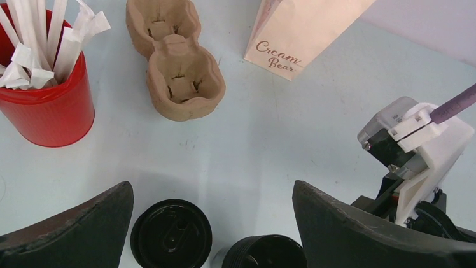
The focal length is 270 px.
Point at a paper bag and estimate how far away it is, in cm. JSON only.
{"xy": [298, 25], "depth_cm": 44.4}
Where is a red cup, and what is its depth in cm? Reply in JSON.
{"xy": [49, 112], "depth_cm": 29.3}
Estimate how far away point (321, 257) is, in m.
0.109
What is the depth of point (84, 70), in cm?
29.5
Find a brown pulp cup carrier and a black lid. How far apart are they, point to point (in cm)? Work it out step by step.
Brown pulp cup carrier: pixel (184, 79), depth ≈ 44.3 cm
Black lid: pixel (171, 232), depth ≈ 32.8 cm
Offset in the image plane ≈ 21.5 cm
Depth offset = 44.3 - 32.8 = 11.5 cm
Distance = sqrt(offset in the image plane^2 + depth offset^2) = sqrt(21.5^2 + 11.5^2) = 24.4 cm
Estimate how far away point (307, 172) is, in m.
0.502
